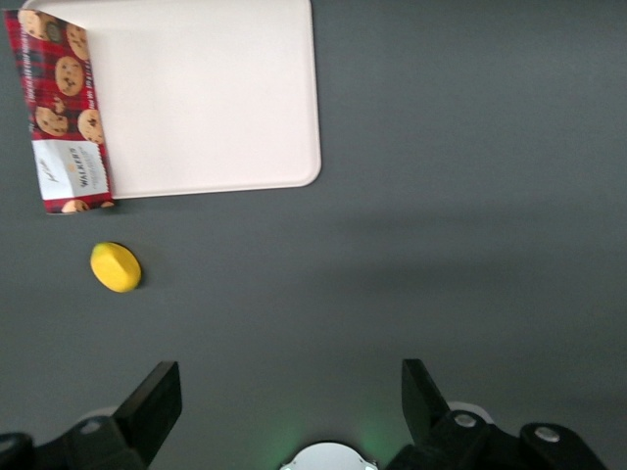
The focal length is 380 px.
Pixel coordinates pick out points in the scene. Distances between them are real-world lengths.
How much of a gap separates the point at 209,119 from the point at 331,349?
1.339 feet

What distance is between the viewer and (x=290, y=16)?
1.622 feet

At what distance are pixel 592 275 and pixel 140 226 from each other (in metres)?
0.71

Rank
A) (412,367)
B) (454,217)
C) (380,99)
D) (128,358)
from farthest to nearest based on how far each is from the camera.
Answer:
(128,358)
(454,217)
(380,99)
(412,367)

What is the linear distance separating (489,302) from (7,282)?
77.9 cm

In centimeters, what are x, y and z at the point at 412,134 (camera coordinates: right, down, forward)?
(13.6, -14.9, 53.5)

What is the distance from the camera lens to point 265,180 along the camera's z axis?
0.56 metres

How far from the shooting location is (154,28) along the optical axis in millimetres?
502

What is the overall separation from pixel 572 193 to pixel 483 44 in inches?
9.96

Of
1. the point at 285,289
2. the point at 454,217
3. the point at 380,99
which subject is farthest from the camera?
the point at 285,289

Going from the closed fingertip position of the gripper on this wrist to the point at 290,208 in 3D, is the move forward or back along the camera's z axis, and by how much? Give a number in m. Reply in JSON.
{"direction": "forward", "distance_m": 0.406}

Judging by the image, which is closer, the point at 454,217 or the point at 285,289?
the point at 454,217

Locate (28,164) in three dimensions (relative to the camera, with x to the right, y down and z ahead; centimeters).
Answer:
(-42.4, -11.3, 55.7)

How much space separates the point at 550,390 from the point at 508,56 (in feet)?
1.80

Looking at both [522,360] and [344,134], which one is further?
[522,360]

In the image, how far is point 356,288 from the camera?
60.5 cm

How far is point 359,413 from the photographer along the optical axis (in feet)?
2.22

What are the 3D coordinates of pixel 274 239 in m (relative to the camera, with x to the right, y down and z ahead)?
(-0.064, -0.001, 0.584)

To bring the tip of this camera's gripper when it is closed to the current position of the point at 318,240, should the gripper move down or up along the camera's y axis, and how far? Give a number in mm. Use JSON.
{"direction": "up", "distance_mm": 52}

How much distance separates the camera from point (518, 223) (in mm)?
571

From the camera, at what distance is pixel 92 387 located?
67.0 cm

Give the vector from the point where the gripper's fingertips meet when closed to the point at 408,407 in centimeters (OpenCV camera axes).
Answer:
(4.5, 0.8, -2.6)

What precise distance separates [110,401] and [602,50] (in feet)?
3.09

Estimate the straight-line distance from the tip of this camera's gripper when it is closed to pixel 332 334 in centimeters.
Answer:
48.0

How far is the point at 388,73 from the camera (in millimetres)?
513

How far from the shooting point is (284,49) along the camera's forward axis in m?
0.51

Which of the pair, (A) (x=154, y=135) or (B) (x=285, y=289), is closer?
(A) (x=154, y=135)
